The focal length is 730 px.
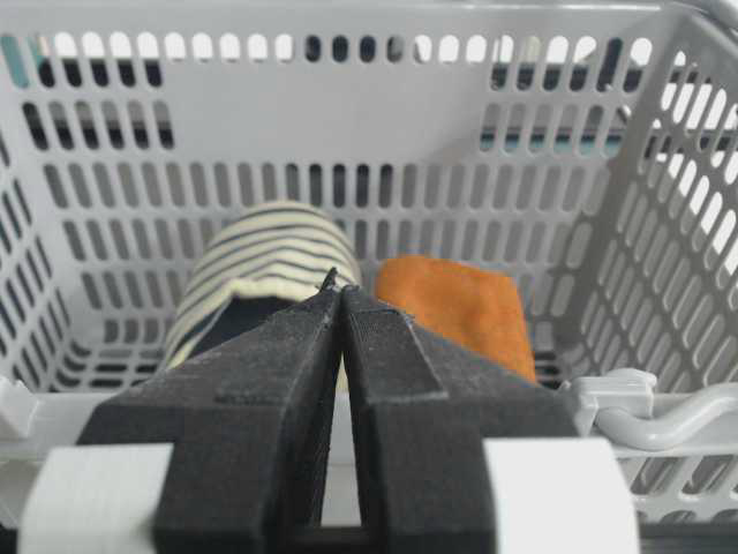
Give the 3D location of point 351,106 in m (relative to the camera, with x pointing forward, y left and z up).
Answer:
(0.389, 0.002, 0.088)

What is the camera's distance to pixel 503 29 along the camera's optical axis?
0.359 metres

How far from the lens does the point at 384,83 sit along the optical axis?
0.382 meters

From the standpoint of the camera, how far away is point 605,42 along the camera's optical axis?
36.7 cm

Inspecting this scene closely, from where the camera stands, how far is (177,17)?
1.132 feet

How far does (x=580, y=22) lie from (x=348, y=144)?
0.438 ft

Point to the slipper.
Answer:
(271, 271)

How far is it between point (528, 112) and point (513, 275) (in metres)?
0.118

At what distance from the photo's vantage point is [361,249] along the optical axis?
1.517ft

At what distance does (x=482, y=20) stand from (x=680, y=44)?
0.325 ft

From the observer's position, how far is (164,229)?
1.450 feet

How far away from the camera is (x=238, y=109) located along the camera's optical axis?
1.264ft

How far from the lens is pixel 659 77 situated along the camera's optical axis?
0.376m

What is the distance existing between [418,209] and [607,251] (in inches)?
4.78

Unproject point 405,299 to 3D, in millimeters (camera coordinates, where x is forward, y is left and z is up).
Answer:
(417, -28, -15)
